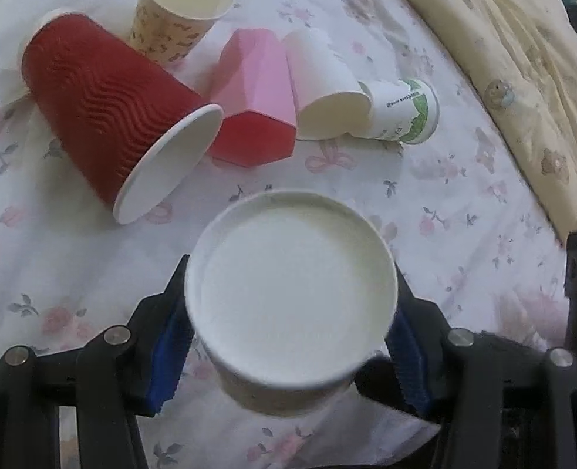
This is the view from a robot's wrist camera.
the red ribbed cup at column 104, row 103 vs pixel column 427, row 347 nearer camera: Pixel column 427, row 347.
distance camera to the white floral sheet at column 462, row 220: 376 millimeters.
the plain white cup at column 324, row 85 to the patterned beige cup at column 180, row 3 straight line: 118 millimeters.
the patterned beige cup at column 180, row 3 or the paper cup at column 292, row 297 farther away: The patterned beige cup.
